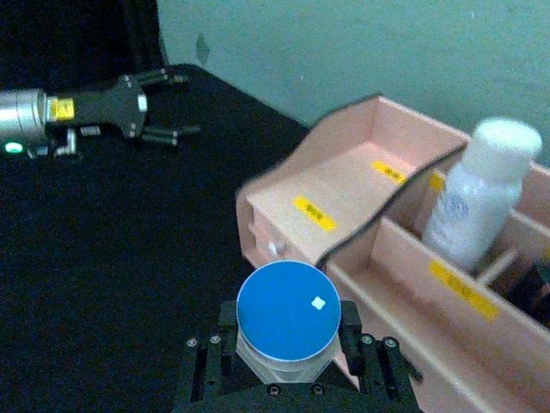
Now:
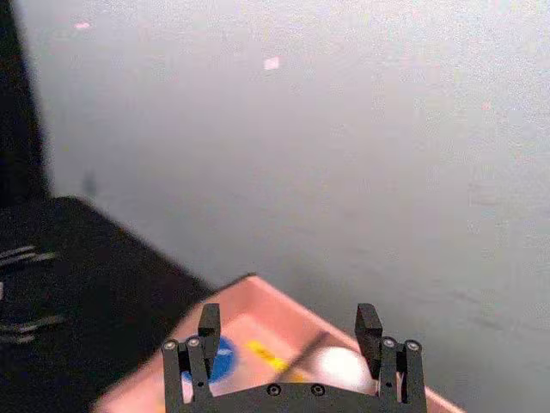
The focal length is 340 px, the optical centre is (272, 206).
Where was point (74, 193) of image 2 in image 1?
[188, 60]
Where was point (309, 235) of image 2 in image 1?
[449, 53]
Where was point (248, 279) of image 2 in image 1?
[376, 99]
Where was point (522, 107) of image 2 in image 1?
out of view
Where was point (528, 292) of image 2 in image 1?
out of view
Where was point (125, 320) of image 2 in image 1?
[246, 158]
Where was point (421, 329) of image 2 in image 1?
out of view
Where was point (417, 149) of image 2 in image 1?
out of view
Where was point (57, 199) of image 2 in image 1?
[173, 65]
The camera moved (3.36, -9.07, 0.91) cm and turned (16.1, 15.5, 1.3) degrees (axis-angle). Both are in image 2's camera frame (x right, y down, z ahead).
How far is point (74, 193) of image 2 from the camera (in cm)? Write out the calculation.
Same point in image 1: (188, 60)
Lens distortion: small
Corrected for the turn = (188, 60) rotated by (-16.1, -15.5, -1.3) degrees = (89, 157)
Shift in y = 157 - 193 = -36 px
Pixels from centre = 157 - 206 = -49 px
Depth = (focal length * move down - pixels from centre * move ahead) / shift = (340 * (-9.07) - (-49) * 0.91) / (-36) = (-3083.8 - (-44.59)) / (-36) = -3039.21 / (-36) = 84.4 cm
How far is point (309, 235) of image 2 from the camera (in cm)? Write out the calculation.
Same point in image 1: (449, 53)
Lens distortion: small
Corrected for the turn = (449, 53) rotated by (-16.1, -15.5, -1.3) degrees = (333, 164)
Shift in y = 164 - 235 = -71 px
Pixels from centre = 164 - 206 = -42 px
Depth = (focal length * move down - pixels from centre * move ahead) / shift = (340 * (-9.07) - (-42) * 0.91) / (-71) = (-3083.8 - (-38.22)) / (-71) = -3045.58 / (-71) = 42.9 cm
